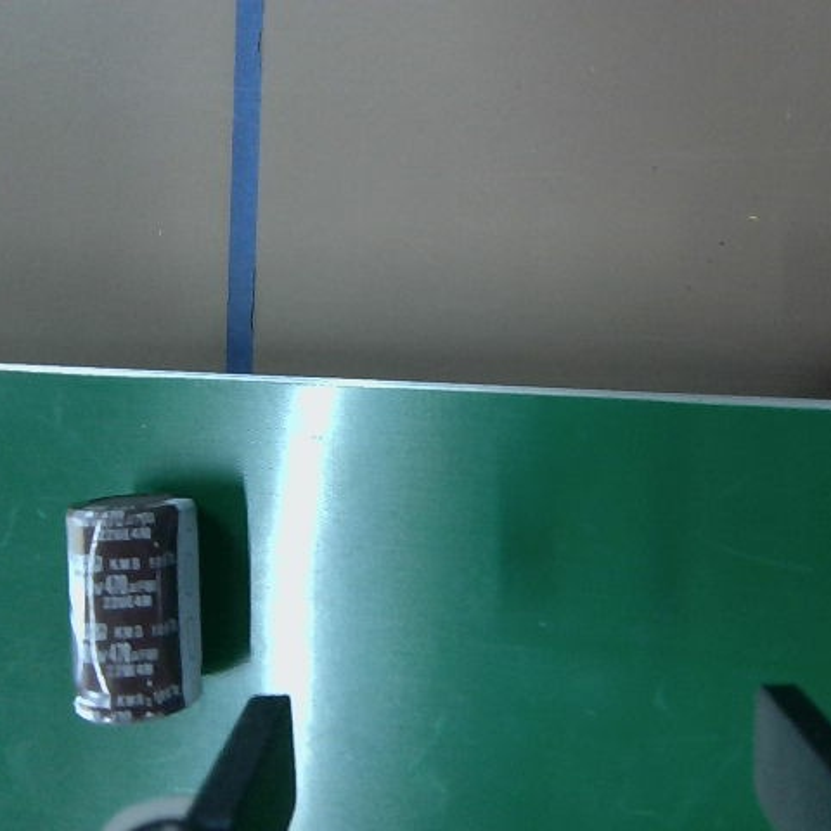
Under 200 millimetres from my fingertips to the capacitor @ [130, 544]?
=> Yep.
